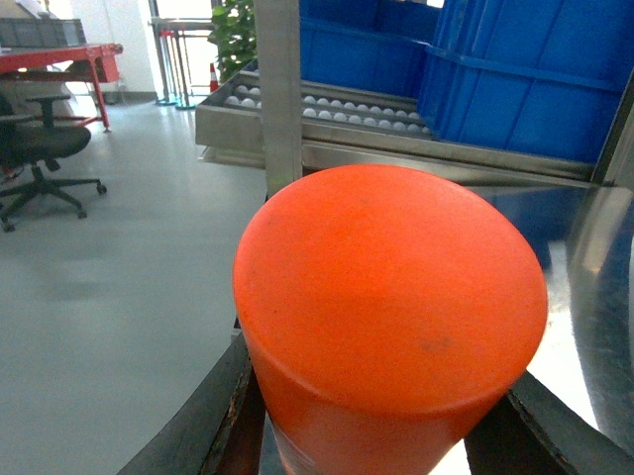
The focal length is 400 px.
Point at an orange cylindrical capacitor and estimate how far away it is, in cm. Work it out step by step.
Location: (391, 297)
Opposite edges: (239, 319), (546, 319)
Size in the image = 546 - 239 = 307 px
True size ~ 4.9 cm
Depth = focal length * true size / size in the image = 400 * 4.9 / 307 = 6.4 cm
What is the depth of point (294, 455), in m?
0.085
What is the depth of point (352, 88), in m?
1.163
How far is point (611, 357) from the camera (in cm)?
37.1
